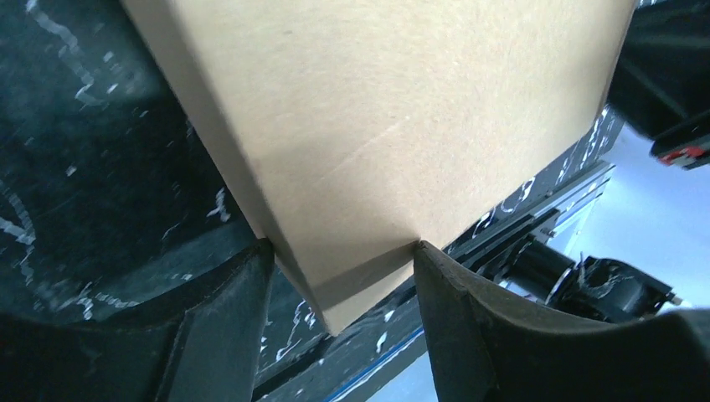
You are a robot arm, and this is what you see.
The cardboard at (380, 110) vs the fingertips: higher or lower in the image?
In the image, the cardboard at (380, 110) appears higher than the fingertips.

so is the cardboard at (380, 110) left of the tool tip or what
no

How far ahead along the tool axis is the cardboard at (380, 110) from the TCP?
Around 6 mm forward.

